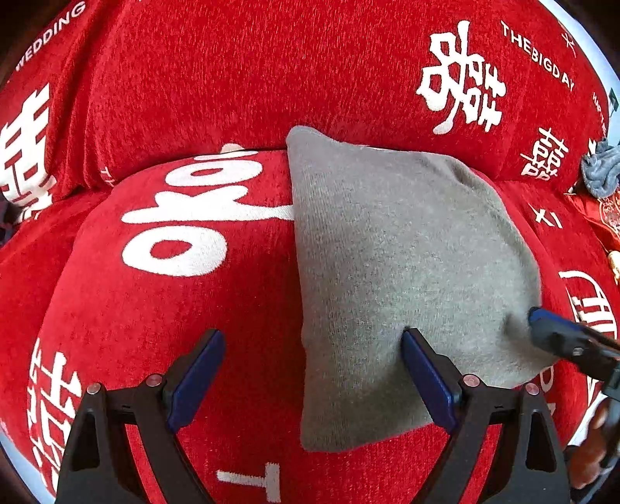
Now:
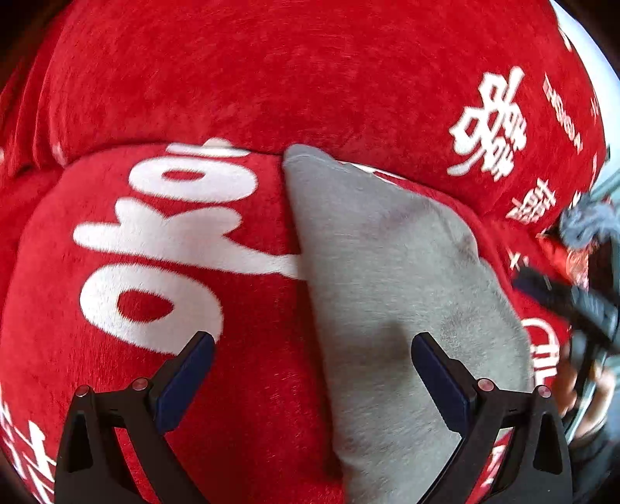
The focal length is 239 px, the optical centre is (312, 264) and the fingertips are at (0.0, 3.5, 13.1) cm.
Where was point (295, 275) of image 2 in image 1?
[288, 217]
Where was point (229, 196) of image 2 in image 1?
[240, 178]
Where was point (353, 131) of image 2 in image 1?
[331, 113]
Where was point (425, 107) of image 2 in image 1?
[384, 77]
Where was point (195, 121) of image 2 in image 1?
[210, 130]
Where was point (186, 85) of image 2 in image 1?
[198, 105]
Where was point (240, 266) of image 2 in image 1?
[244, 216]
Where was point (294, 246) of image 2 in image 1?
[289, 200]
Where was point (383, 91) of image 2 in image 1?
[342, 74]
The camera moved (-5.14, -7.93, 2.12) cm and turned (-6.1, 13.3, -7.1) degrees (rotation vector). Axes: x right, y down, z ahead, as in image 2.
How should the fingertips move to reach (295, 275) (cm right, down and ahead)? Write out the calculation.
In image 1: (288, 217)
Lens distortion: small
Corrected for the turn = (288, 217) rotated by (6.1, -13.3, 7.1) degrees = (236, 180)
Shift in y = 180 - 275 = -95 px
Pixels from centre = 180 - 264 = -84 px
Depth = (focal length × move down - pixels from centre × move ahead) / shift = (239 × (-7.93) - (-84) × 2.12) / (-95) = (-1895.27 - (-178.08)) / (-95) = -1717.19 / (-95) = 18.1 cm
Right of the camera = (x - centre x) × depth / focal length = (295 - 312) × 18.1 / 239 = -1.3 cm
Down from the camera = (y - centre y) × depth / focal length = (275 - 264) × 18.1 / 239 = 0.8 cm
Offset = (right, down, depth) - fingertips = (-1.3, 0.8, 18.1) - (0.0, 3.5, 13.1) = (-1.3, -2.7, 5.0) cm
Would closing now pinch that exact spot? no
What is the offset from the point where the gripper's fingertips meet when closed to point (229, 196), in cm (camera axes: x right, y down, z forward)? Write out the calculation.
In image 1: (240, 178)
Lens distortion: too large to triangulate
Estimated depth ≈ 20.3 cm
Right of the camera ≈ -7.6 cm
Down from the camera ≈ -6.2 cm
Offset = (right, down, depth) - fingertips = (-7.6, -6.2, 20.3) - (0.0, 3.5, 13.1) = (-7.6, -9.7, 7.2) cm
Would closing now pinch that exact spot? no
